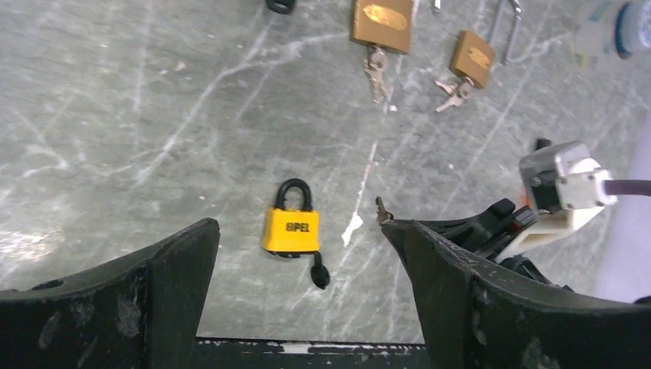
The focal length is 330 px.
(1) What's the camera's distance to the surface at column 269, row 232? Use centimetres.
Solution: Approx. 27.9 centimetres
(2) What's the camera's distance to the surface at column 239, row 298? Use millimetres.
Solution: Approx. 297 millimetres
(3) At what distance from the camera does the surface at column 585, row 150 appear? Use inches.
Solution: Approx. 7.5 inches
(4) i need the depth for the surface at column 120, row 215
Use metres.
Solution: Approx. 0.243 metres
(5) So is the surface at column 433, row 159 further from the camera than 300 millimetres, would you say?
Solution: Yes
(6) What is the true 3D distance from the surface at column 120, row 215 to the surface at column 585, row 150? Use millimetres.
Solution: Approx. 310 millimetres
